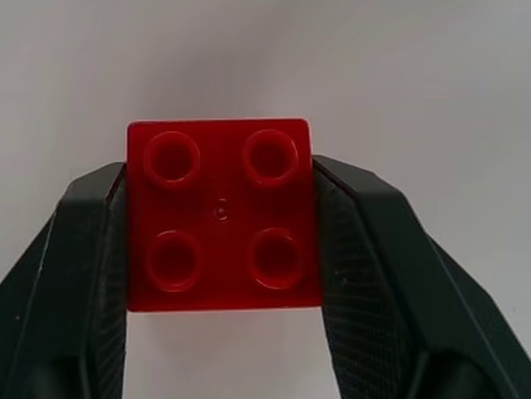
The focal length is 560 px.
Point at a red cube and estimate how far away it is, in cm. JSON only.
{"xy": [220, 191], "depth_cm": 9.0}
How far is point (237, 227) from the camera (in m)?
0.09
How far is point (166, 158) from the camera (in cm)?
9.1
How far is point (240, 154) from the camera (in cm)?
9.1
